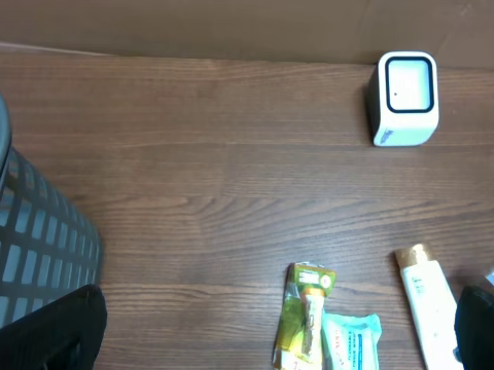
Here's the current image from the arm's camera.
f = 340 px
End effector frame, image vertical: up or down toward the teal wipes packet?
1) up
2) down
2

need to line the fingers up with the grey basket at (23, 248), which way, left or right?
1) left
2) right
1

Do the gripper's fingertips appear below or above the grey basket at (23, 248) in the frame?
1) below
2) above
1

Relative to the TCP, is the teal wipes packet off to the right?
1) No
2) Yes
2

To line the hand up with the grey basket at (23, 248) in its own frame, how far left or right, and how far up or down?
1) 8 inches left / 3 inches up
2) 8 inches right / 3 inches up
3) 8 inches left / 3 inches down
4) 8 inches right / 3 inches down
3

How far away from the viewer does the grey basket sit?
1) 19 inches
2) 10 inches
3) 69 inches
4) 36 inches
2

